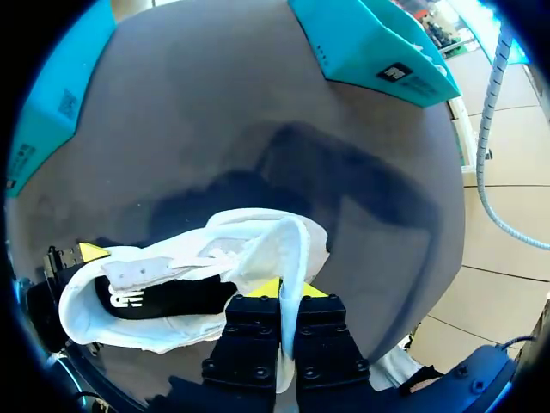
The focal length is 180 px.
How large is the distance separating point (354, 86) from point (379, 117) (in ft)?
0.237

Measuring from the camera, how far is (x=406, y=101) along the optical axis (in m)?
0.304

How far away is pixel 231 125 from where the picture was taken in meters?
0.187

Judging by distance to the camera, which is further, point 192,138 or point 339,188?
point 339,188

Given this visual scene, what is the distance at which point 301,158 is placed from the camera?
0.713ft

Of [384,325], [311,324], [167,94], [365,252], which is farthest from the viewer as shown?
[384,325]

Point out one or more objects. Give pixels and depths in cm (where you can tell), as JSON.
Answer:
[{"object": "tongue", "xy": [292, 249]}, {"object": "shoe", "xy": [163, 298], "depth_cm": 14.3}]

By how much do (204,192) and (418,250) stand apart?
42.0 cm

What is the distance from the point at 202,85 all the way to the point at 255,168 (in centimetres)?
13.5

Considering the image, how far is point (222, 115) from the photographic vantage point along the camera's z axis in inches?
7.18

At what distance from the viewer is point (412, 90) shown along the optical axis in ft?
0.818

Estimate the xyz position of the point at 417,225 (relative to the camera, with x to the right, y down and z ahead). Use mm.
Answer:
(277, 30, 313)

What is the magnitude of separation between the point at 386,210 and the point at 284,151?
7.66 inches

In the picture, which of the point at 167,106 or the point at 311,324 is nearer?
the point at 311,324

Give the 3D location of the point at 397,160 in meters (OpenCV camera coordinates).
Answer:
(0.205, -0.095, 0.283)

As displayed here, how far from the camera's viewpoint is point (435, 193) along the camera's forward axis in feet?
1.135

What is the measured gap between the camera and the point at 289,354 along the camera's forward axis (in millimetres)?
70

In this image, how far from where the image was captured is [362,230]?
25.5 cm
